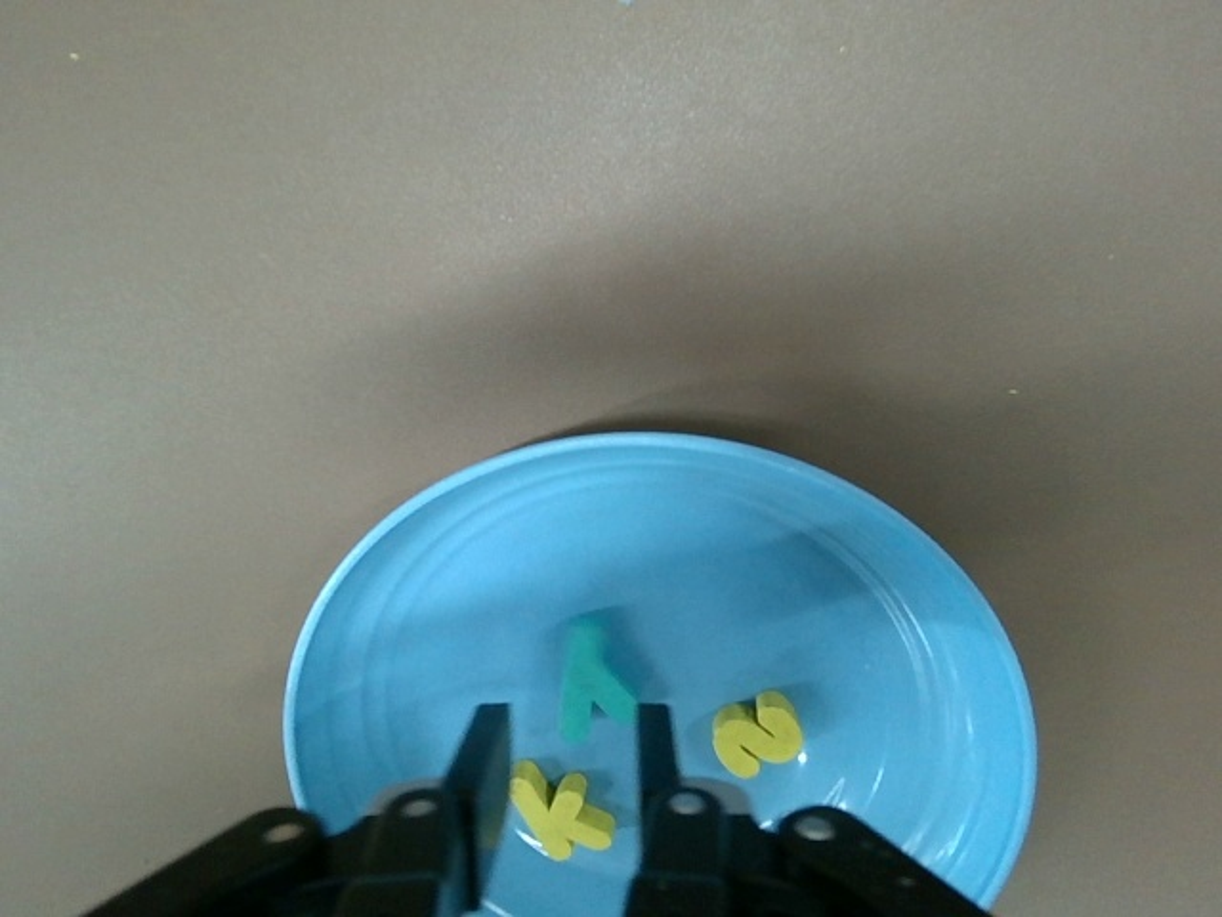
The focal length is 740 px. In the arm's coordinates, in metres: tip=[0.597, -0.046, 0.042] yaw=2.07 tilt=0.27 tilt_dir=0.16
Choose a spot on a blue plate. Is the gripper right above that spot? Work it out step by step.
Blue plate: pixel (739, 572)
Spot straight below the gripper: (593, 641)
Offset right in the picture ≈ 0.039 m
Offset up in the picture ≈ 0.022 m
Picture right, in the arm's axes = (cos(yaw), sin(yaw)) = (cos(2.07), sin(2.07)) = (-0.479, 0.878)
Picture up, in the arm's axes = (-sin(yaw), cos(yaw)) = (-0.878, -0.479)
Move = offset right · picture right + offset up · picture up = 0.039 · (-0.479, 0.878) + 0.022 · (-0.878, -0.479) = (-0.038, 0.024) m
Target = tip + move = (0.597, -0.046) + (-0.038, 0.024) = (0.559, -0.022) m
Distance to move = √((-0.038)² + 0.024²) = 0.045 m
Lined up (within 0.02 m)? 0.045 ≥ 0.02, so no
